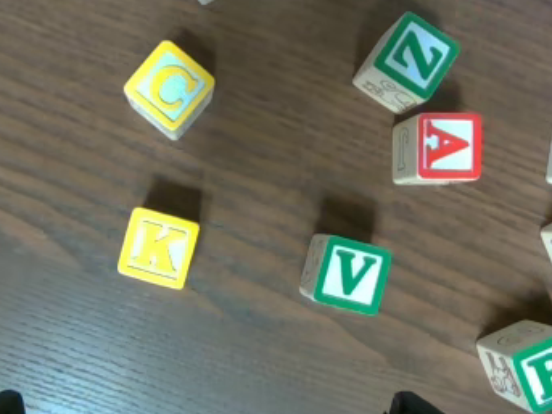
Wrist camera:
The camera is separated from the surface at x=506, y=73 by 28.4 centimetres.
In this image, the depth of the surface at x=390, y=295 is roughly 27.0 centimetres.
A string stretched from the surface at x=404, y=53 to the surface at x=506, y=73 would measure 7.1 centimetres.
The distance between the camera and the surface at x=330, y=401 comes out to 26.3 centimetres.
The surface at x=517, y=34 has a depth from the camera of 28.6 centimetres.
The z-distance from the camera to the surface at x=264, y=210 is 26.0 centimetres.
